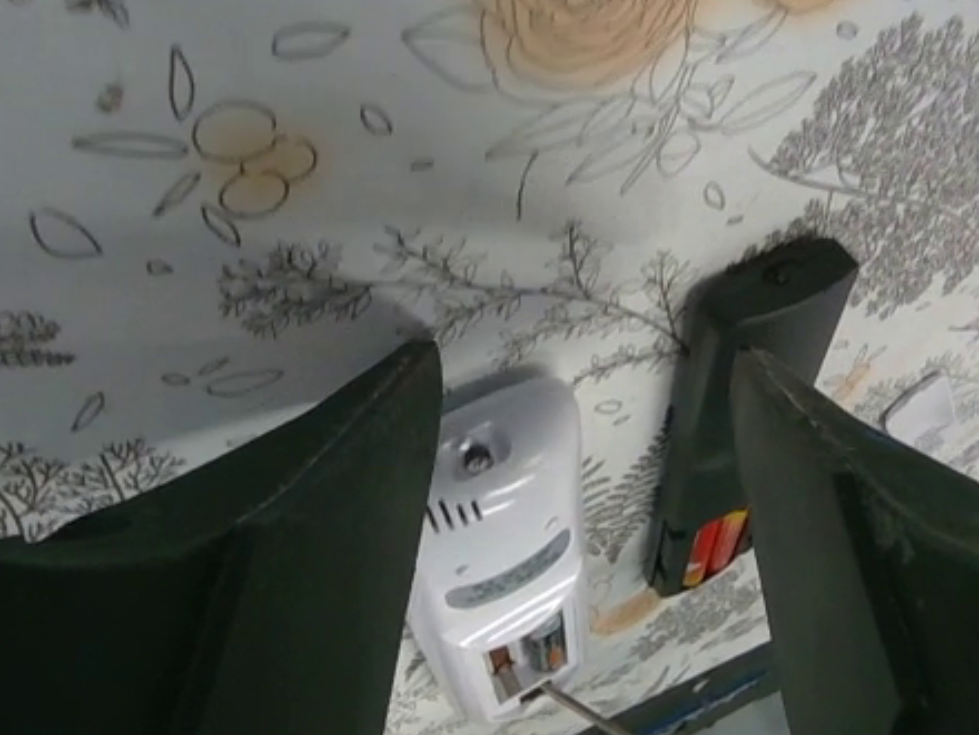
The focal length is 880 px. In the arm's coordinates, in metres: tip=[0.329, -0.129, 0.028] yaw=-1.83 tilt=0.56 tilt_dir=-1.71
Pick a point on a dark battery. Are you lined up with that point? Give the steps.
Dark battery: at (779, 301)
Going straight down, the gripper lands at: (541, 308)
Gap right in the picture ≈ 0.047 m
Gap up in the picture ≈ -0.013 m
Picture right, in the arm's axes = (cos(yaw), sin(yaw)) = (cos(-1.83), sin(-1.83)) = (-0.256, -0.967)
Picture up, in the arm's axes = (-sin(yaw), cos(yaw)) = (0.967, -0.256)
Move = gap right × picture right + gap up × picture up = 0.047 × (-0.256, -0.967) + (-0.013) × (0.967, -0.256) = (-0.025, -0.042) m
New position = tip + move = (0.329, -0.129) + (-0.025, -0.042) = (0.304, -0.171) m
Length of the move = √((-0.025)² + (-0.042)²) = 0.049 m
Lined up (within 0.02 m)? 0.049 ≥ 0.02, so no
